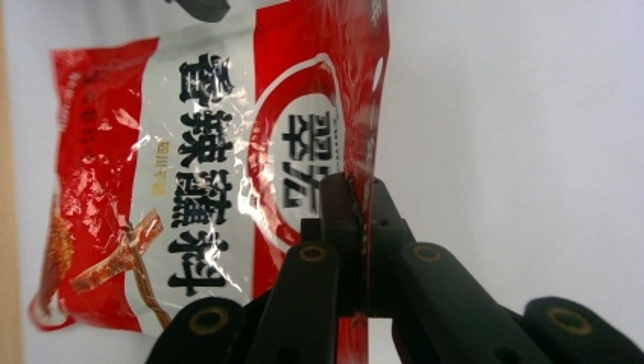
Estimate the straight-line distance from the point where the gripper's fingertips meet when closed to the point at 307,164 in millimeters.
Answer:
65

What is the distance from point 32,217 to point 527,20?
0.31m

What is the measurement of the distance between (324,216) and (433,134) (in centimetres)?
12.6

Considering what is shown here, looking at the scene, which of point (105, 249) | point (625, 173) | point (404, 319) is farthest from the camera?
point (625, 173)

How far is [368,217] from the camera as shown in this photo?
8.1 centimetres

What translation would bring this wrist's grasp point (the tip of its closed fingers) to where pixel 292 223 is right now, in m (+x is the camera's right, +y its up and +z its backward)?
(-0.024, -0.015, -0.057)

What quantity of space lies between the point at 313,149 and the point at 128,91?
10.2cm

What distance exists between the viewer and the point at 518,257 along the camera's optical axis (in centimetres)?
18.2

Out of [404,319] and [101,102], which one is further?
[101,102]

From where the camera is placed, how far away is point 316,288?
0.202ft

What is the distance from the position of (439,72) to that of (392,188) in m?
0.08

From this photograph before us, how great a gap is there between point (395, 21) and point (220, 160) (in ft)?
0.43

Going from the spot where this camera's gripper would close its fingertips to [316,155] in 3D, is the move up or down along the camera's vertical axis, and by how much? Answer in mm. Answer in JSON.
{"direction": "up", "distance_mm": 20}

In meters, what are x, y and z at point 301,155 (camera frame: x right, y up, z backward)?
(-0.010, 0.014, -0.174)

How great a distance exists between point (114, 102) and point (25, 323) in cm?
12.1

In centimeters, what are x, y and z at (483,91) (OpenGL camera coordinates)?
(9.6, 5.3, -19.5)

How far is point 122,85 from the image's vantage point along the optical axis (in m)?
0.17

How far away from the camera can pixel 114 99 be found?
0.17 meters

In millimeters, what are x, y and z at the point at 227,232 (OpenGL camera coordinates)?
(-48, -26, -167)

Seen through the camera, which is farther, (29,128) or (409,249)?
(29,128)

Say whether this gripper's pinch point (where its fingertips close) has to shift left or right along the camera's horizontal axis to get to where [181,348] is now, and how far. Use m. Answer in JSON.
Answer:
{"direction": "left", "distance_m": 0.030}

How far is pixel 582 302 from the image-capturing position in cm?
18.0

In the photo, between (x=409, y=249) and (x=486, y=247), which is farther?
(x=486, y=247)

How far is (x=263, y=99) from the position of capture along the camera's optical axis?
181 mm

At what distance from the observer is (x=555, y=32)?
0.665 feet

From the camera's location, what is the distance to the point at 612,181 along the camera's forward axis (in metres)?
0.19

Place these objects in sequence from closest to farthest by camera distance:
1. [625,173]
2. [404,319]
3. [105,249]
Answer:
[404,319] → [105,249] → [625,173]
